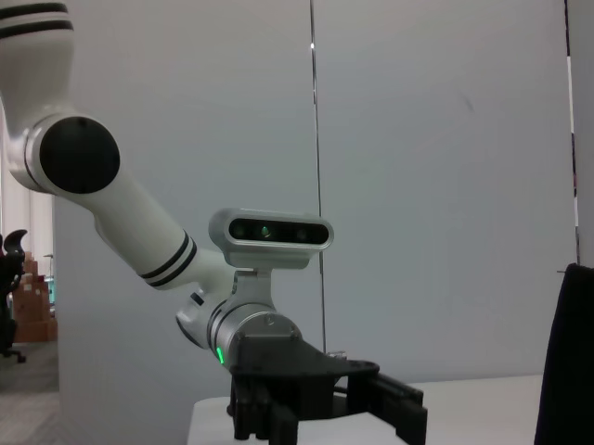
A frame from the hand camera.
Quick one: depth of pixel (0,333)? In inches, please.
150
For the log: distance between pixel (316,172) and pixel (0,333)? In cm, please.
370
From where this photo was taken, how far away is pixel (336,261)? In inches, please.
33
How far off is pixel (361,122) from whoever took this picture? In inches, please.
34
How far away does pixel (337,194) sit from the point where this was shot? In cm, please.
85
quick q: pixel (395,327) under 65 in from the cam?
Yep.
